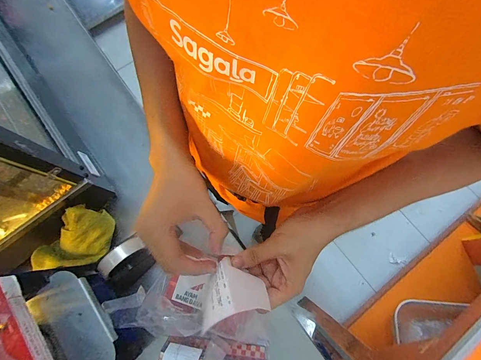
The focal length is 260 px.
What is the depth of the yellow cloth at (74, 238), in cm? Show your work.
Edges: (33, 252), (108, 252)
Actual size ≈ 15.1 cm
Size in the image = 108 - 33 = 75 px
Distance from the camera = focal length * actual size / size in the image = 260 * 15.1 / 75 = 52.3 cm
